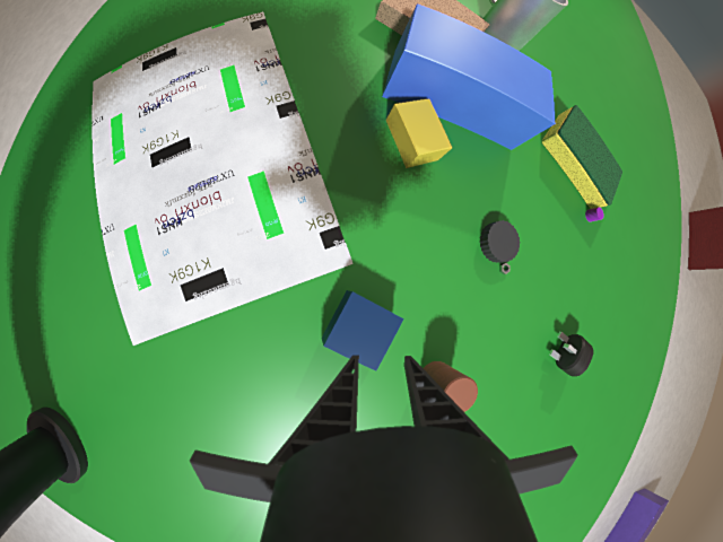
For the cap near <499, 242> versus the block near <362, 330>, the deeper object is the cap.
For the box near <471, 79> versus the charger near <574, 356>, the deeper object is the charger.
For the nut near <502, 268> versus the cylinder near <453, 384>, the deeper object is the nut.
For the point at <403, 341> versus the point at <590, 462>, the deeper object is the point at <590, 462>.
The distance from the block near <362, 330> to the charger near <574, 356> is 23.3cm.
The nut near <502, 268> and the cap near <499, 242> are 2.7cm apart.
